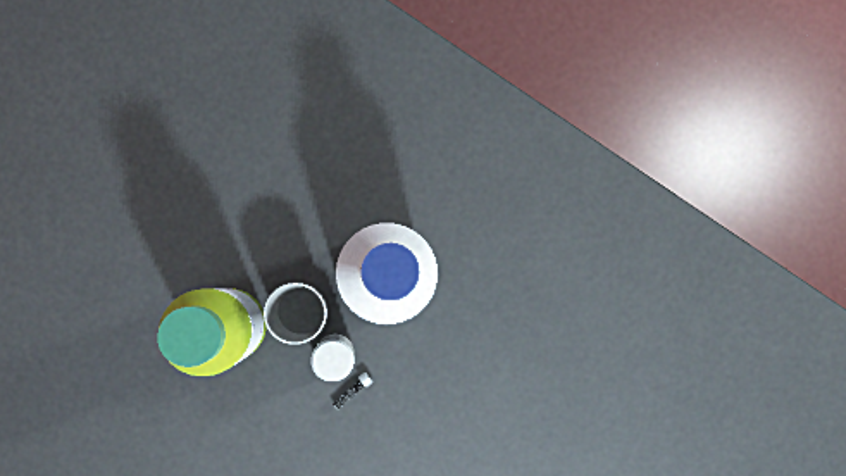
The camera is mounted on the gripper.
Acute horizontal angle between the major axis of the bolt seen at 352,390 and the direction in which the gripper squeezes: 42°
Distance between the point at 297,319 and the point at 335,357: 0.06 m
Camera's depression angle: 83°
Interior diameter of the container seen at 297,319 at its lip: 0.03 m
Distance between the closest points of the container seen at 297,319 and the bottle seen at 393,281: 0.01 m
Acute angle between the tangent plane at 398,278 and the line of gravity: 90°
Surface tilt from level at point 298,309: 0°
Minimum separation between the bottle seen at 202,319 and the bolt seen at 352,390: 0.06 m
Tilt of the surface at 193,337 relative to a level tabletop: 0°
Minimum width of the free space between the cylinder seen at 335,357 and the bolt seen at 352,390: 0.01 m
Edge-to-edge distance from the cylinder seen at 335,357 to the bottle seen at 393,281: 0.02 m
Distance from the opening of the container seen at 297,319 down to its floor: 0.05 m
